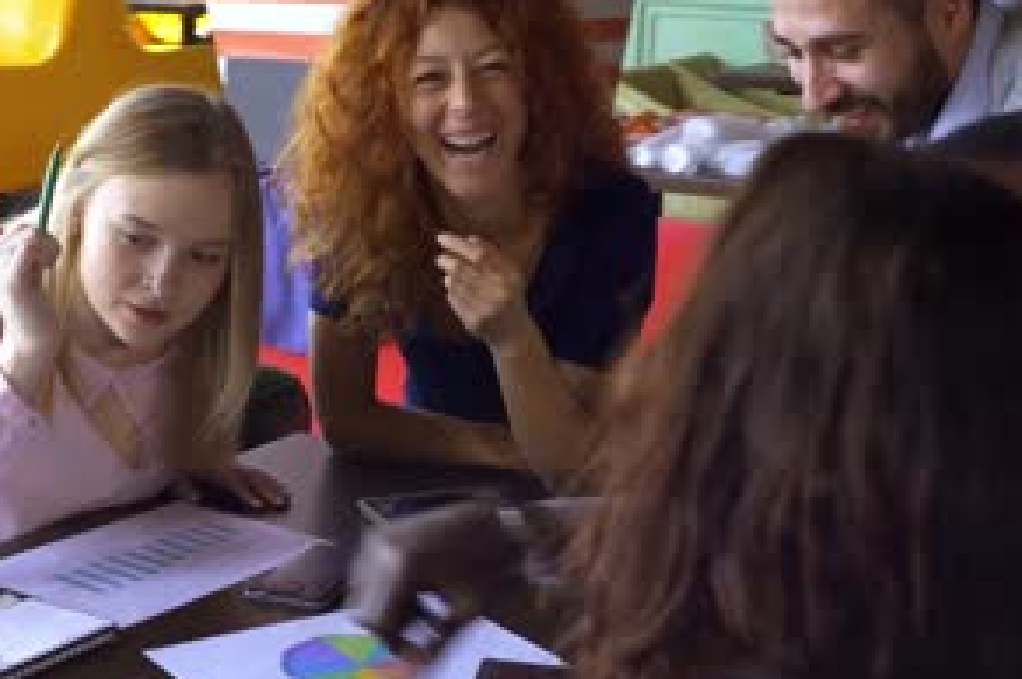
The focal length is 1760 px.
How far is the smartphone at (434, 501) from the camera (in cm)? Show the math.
Edge pixels: (360, 517), (492, 490)
Physical size parallel to the image plane ≈ 13.0 cm
Size in the image = √((492 − 360)² + (517 − 490)²) = 135 px
Distance = focal length × physical size ÷ size in the image = 1760 × 13.0 ÷ 135 = 169.5 cm
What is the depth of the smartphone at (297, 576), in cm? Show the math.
Edge pixels: (251, 602), (347, 548)
Physical size parallel to the image plane ≈ 9.2 cm
Size in the image = √((347 − 251)² + (602 − 548)²) = 110 px
Distance = focal length × physical size ÷ size in the image = 1760 × 9.2 ÷ 110 = 147.2 cm
